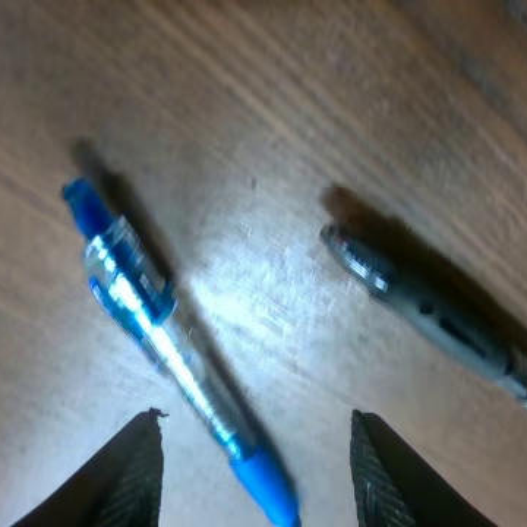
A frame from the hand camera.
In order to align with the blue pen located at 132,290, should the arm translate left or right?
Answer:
left
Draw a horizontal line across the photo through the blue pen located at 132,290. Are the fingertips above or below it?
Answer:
below
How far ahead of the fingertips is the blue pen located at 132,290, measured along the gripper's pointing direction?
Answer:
1.5 cm
